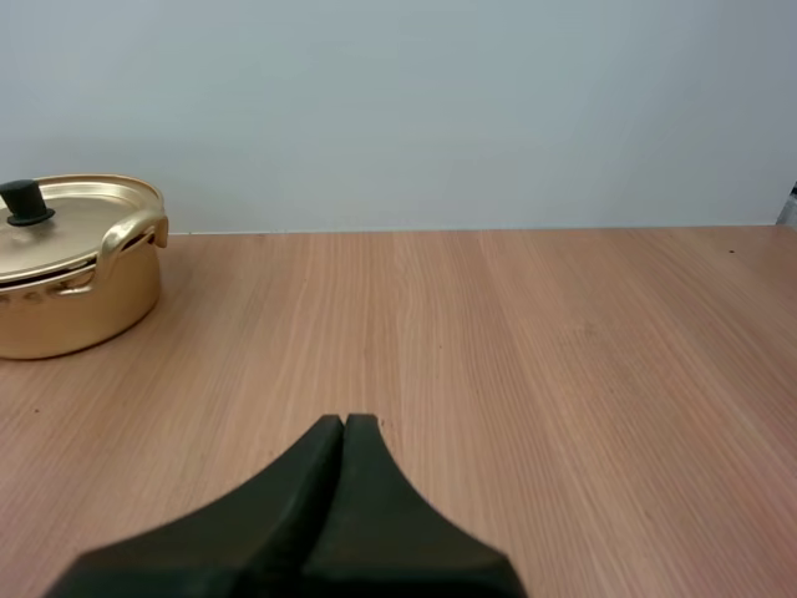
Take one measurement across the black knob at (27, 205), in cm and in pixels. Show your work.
Real size ≈ 2.9 cm
Edge pixels: (20, 180), (33, 223)
Size in pixels = √((33 - 20)² + (223 - 180)²) = 45 px
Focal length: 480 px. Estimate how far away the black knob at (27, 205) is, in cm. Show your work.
Depth = focal length × real size / size in pixels = 480 × 2.9 / 45 = 30.9 cm
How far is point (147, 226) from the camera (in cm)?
30.2
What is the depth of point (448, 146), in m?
0.441
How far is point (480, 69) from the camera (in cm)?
40.5
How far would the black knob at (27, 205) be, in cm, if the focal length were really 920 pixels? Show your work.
Depth = focal length × real size / size in pixels = 920 × 2.9 / 45 = 59.3 cm
